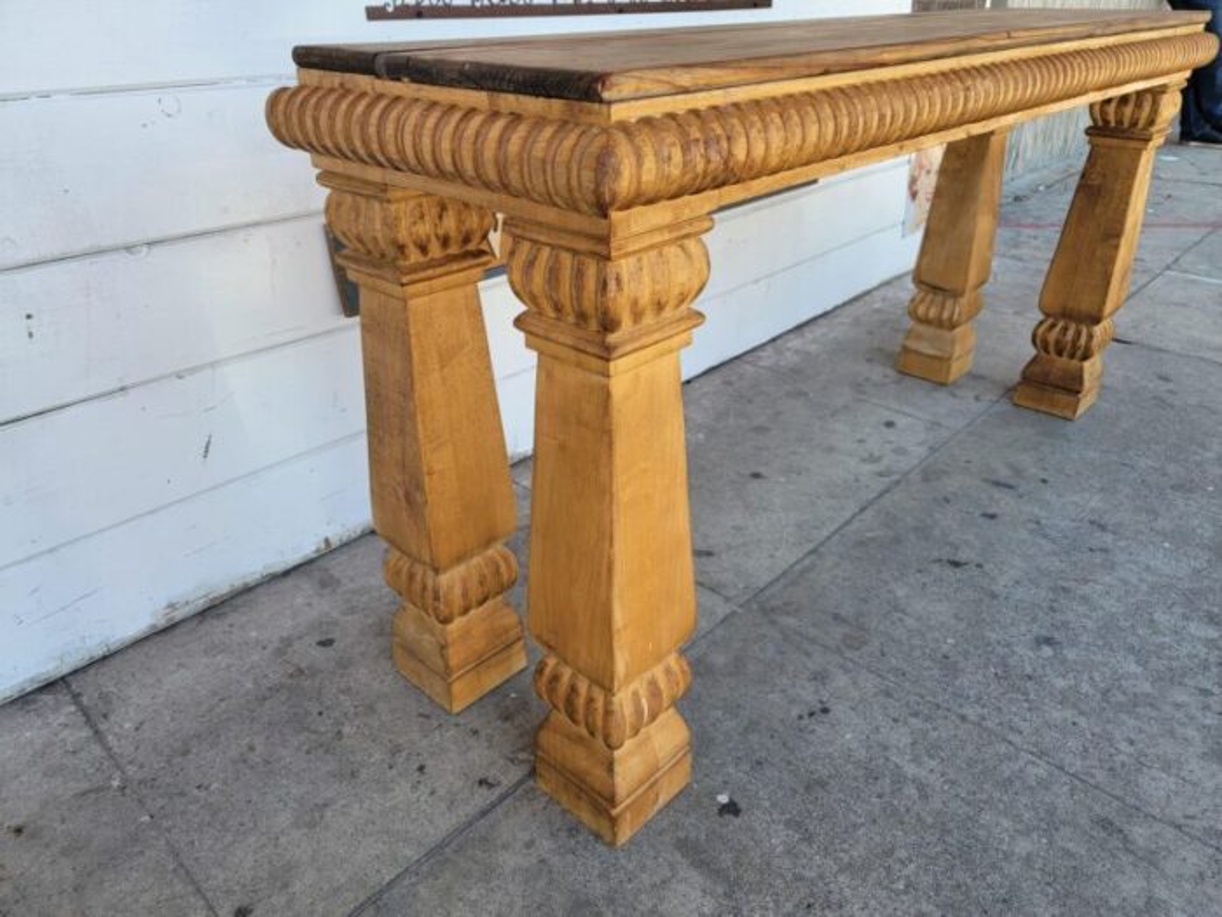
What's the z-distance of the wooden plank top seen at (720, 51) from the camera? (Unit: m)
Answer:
The wooden plank top seen at (720, 51) lies at roughly 1.971 m from the camera.
